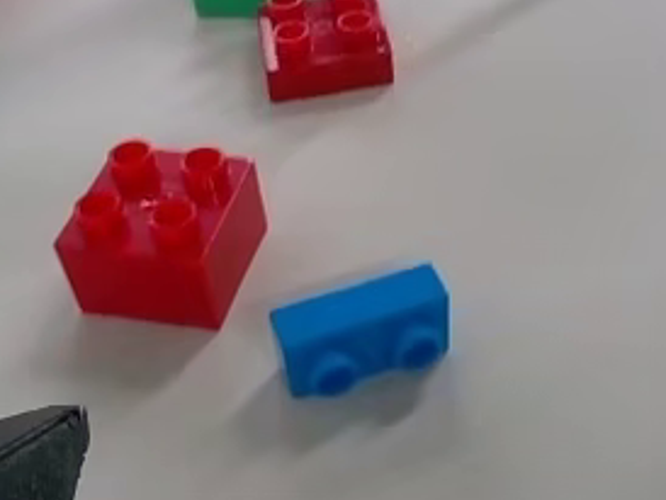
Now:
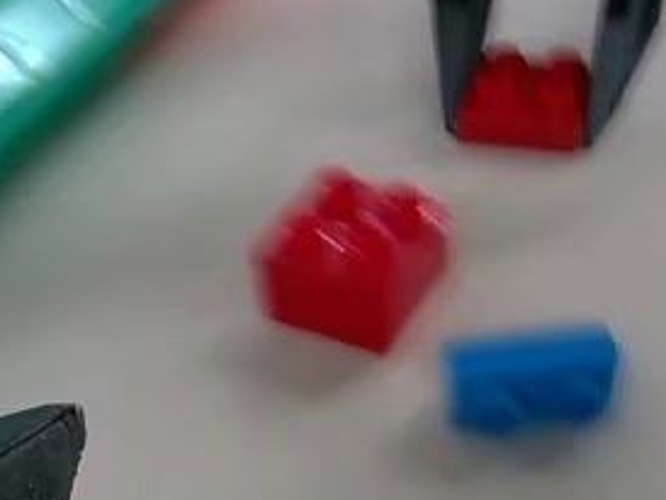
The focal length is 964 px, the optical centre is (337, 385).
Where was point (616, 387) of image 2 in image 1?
[451, 329]
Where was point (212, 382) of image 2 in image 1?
[39, 390]
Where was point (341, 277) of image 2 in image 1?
[154, 257]
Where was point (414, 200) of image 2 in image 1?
[220, 163]
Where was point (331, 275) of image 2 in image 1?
[144, 257]
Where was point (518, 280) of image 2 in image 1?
[338, 230]
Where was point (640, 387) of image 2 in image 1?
[472, 322]
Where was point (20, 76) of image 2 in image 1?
out of view
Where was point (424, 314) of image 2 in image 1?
[248, 281]
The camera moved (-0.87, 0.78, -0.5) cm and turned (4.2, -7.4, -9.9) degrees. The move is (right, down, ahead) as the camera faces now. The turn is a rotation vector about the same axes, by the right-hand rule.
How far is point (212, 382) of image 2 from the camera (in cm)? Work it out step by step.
Same point in image 1: (39, 390)
Lens distortion: small
Without the rotation = (39, 390) rotated by (-4.2, 7.4, 9.9) degrees = (167, 420)
Shift in x = 167 - 212 = -45 px
Pixels from centre = 167 - 337 = -170 px
Depth = (focal length * move right - pixels from centre * move ahead) / shift = (964 * (-0.87) - (-170) * (-0.5)) / (-45) = (-838.68 - 85) / (-45) = -923.68 / (-45) = 20.5 cm
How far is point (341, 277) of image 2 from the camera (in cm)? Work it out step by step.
Same point in image 1: (154, 257)
Lens distortion: small
Without the rotation = (154, 257) rotated by (-4.2, 7.4, 9.9) degrees = (299, 311)
Shift in x = 299 - 341 = -42 px
Pixels from centre = 299 - 337 = -38 px
Depth = (focal length * move right - pixels from centre * move ahead) / shift = (964 * (-0.87) - (-38) * (-0.5)) / (-42) = (-838.68 - 19) / (-42) = -857.68 / (-42) = 20.4 cm
